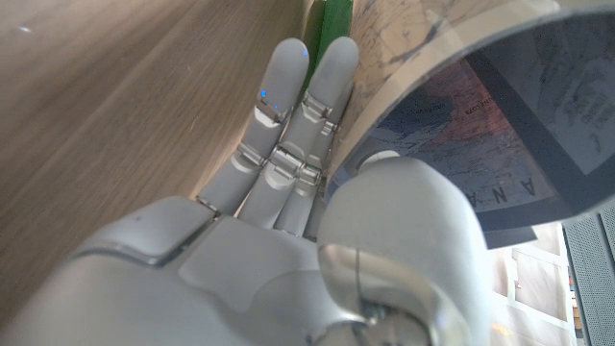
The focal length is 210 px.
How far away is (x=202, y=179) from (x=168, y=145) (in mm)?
57

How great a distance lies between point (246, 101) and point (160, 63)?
130 mm

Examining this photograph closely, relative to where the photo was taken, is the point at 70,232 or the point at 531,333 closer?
the point at 70,232

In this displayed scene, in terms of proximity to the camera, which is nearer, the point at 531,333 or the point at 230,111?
the point at 230,111

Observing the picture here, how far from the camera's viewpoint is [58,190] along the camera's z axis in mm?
119

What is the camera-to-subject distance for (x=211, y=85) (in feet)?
0.712

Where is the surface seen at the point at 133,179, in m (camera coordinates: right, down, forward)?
(-0.133, -0.001, 0.159)

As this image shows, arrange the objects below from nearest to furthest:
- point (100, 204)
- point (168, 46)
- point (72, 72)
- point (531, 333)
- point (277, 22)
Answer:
point (72, 72) → point (100, 204) → point (168, 46) → point (277, 22) → point (531, 333)

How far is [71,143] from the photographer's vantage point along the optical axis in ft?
0.395

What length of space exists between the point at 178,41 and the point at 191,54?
15 millimetres

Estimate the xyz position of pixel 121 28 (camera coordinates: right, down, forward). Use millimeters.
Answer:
(-117, -87, 132)

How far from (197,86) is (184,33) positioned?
0.127 ft

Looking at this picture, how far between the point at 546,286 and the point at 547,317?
7.9 cm

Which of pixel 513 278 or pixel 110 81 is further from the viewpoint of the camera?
pixel 513 278

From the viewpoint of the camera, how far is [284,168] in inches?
3.80

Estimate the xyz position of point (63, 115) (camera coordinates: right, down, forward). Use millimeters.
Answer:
(-133, -32, 115)

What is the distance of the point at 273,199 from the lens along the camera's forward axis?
0.095 meters

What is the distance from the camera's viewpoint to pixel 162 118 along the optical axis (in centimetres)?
17.2

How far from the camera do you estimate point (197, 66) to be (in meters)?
0.194

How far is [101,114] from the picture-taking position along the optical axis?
131mm

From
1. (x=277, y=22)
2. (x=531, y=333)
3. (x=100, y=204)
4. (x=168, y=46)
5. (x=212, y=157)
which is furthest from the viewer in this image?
(x=531, y=333)

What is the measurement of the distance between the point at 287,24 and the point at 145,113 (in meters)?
0.294

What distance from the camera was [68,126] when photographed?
0.386 feet
